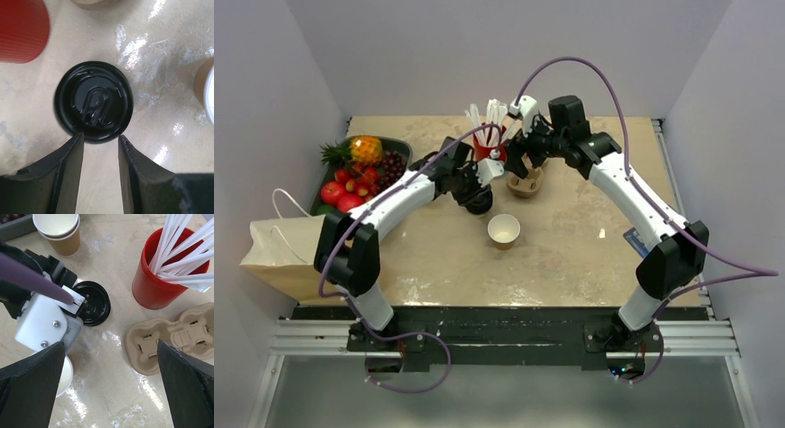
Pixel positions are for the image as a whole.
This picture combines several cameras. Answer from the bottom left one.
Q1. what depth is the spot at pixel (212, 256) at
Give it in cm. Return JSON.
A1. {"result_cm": 24.7}

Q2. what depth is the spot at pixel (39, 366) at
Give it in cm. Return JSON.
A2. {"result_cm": 9.8}

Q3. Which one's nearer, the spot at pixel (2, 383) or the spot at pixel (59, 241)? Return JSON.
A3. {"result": "spot at pixel (2, 383)"}

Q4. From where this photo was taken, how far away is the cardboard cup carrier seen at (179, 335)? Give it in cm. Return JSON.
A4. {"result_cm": 33.7}

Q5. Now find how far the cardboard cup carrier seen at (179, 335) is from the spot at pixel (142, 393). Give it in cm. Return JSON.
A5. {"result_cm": 15.4}

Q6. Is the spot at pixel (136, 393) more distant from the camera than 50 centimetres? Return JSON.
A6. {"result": false}

